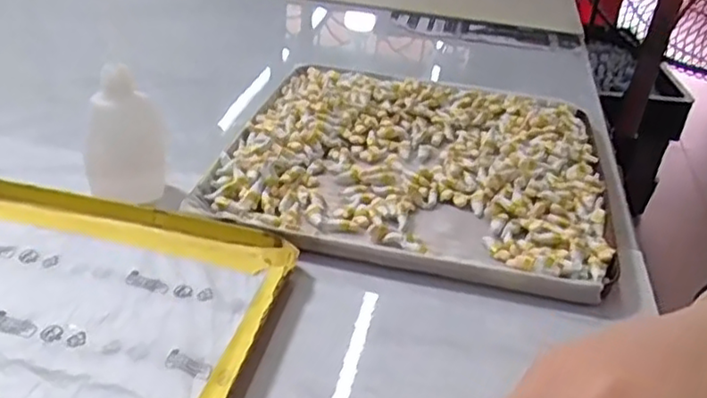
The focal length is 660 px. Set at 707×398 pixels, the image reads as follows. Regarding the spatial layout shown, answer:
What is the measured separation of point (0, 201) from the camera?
36.6 centimetres

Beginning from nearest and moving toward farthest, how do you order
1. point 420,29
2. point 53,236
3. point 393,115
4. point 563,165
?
point 53,236 < point 563,165 < point 393,115 < point 420,29

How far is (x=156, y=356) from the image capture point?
0.285 m

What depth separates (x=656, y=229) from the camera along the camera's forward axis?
1.778 meters

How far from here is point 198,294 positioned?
0.317 meters

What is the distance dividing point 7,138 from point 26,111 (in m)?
0.037

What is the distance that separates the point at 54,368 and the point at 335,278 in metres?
0.137

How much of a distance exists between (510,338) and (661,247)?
1656 mm

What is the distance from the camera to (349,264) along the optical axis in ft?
1.149

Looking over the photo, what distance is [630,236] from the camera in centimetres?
39.2

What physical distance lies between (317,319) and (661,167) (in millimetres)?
1628

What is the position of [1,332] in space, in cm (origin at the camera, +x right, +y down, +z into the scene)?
(-15.6, 5.9, 29.2)

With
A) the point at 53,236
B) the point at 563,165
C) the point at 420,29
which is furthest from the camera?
the point at 420,29

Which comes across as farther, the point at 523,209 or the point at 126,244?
the point at 523,209

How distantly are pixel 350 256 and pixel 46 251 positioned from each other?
15.5 cm

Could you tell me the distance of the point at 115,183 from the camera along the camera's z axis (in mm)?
376

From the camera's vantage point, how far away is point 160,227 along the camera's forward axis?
35.8cm

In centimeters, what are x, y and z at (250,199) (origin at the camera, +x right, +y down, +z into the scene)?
(-5.8, 0.0, 37.3)

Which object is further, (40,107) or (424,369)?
(40,107)

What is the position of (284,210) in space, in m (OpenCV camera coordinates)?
(-0.040, 0.006, 0.381)

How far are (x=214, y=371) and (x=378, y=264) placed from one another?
0.350ft

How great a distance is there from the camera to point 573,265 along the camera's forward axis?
13.59 inches

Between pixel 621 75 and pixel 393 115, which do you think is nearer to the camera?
pixel 393 115
